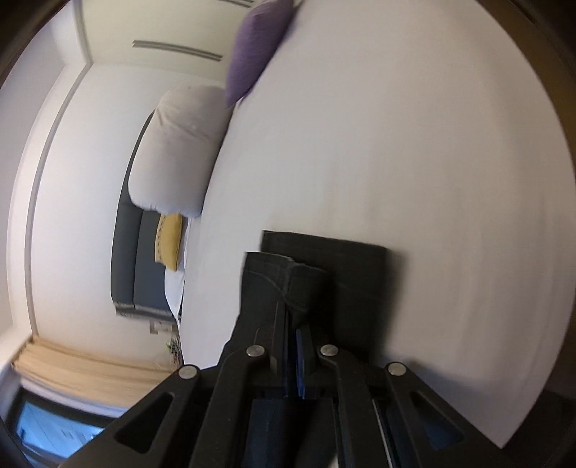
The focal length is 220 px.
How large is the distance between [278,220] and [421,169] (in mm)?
172

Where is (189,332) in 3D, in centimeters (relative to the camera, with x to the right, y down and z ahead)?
(-42.8, 36.2, 85.0)

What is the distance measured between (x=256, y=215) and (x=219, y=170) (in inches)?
18.96

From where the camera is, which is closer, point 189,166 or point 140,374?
point 189,166

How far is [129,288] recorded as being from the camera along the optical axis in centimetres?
160.1

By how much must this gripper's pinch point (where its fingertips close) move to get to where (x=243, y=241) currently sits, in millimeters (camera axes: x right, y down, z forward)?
(-72, -50, 221)

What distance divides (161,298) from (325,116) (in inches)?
78.02

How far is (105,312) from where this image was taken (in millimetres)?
1556

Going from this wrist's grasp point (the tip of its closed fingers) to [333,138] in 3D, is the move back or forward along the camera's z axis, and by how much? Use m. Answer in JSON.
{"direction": "forward", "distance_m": 0.055}

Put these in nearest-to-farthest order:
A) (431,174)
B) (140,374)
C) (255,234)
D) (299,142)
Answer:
(431,174)
(299,142)
(255,234)
(140,374)

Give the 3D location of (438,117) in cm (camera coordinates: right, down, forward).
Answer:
(9.1, -7.9, 9.2)

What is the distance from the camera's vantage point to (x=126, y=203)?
1.556m

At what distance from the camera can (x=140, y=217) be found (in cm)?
162.6

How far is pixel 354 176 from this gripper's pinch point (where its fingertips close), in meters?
0.107

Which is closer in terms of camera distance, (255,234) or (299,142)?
(299,142)

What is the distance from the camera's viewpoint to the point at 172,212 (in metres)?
0.859

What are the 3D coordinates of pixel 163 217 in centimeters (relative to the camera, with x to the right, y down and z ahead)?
(-91.4, -23.6, 144.1)

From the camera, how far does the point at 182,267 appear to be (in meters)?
1.341

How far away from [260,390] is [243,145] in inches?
20.28

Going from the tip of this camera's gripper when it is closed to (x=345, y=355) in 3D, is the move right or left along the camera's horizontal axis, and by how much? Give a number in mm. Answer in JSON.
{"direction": "right", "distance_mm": 22}

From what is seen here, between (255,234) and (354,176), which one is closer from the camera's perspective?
(354,176)

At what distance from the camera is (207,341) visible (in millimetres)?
503

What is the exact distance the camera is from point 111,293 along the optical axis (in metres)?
1.541

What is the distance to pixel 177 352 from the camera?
1717mm

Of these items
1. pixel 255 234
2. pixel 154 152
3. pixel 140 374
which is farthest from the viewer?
pixel 140 374

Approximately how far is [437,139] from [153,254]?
201.4 cm

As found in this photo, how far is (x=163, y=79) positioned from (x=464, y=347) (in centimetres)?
291.5
